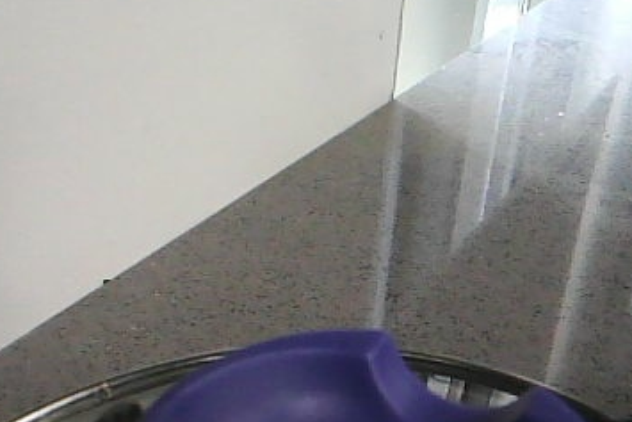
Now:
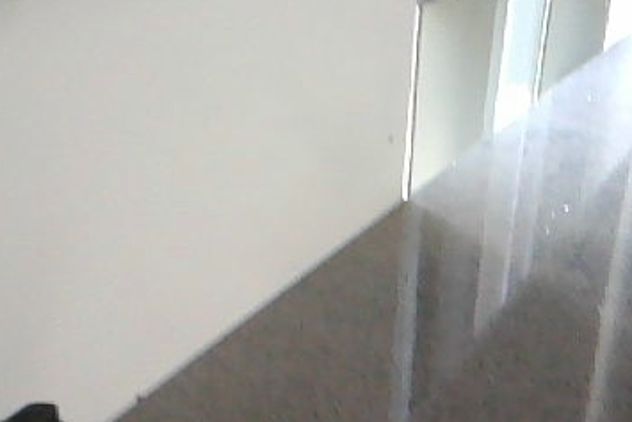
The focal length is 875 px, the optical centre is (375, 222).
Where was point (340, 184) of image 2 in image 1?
[325, 74]
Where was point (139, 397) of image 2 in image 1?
[106, 281]
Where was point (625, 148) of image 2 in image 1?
[620, 59]
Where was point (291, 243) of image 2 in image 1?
[271, 132]
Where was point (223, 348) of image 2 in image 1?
[197, 236]
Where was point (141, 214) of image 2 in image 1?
[108, 79]
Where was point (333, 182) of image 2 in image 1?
[317, 71]
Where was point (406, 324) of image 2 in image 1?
[392, 219]
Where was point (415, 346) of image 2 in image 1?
[401, 240]
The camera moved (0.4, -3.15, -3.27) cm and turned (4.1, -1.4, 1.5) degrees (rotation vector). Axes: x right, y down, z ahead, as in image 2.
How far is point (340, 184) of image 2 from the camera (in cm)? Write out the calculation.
Same point in image 1: (325, 74)
Lens distortion: small
Corrected for the turn = (325, 74) rotated by (-4.1, 1.4, -1.5) degrees = (344, 139)
Shift in y = 139 - 184 = -45 px
Pixels from centre = 139 - 222 = -83 px
Depth = (focal length · move down - pixels from centre · move ahead) / shift = (875 · (-3.15) - (-83) · (-3.27)) / (-45) = (-2756.25 - 271.41) / (-45) = -3027.66 / (-45) = 67.3 cm
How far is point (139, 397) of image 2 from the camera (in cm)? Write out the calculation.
Same point in image 1: (106, 281)
Lens distortion: small
Corrected for the turn = (106, 281) rotated by (-4.1, 1.4, -1.5) degrees = (130, 350)
Shift in y = 350 - 397 = -47 px
Pixels from centre = 350 - 222 = 128 px
Depth = (focal length · move down - pixels from centre · move ahead) / shift = (875 · (-3.15) - 128 · (-3.27)) / (-47) = (-2756.25 - (-418.56)) / (-47) = -2337.69 / (-47) = 49.7 cm
